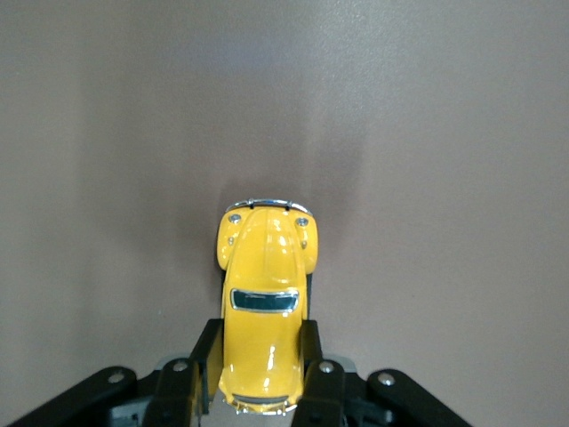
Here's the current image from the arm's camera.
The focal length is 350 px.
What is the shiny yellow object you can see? It's a toy car with a rounded, classic Beetle-like shape.
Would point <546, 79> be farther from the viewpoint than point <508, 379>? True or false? false
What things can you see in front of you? A toy car, gripper fingers, a grey surface
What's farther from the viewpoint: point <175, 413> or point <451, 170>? point <451, 170>
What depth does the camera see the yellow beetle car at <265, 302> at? 149 mm
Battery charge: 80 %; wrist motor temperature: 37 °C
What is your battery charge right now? My battery charge is at 80 %.
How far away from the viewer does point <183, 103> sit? 162 mm
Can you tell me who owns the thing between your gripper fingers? I can't tell who owns it just from looking at the photo.
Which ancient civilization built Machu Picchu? Machu Picchu was built by the Inca in the 15th century.
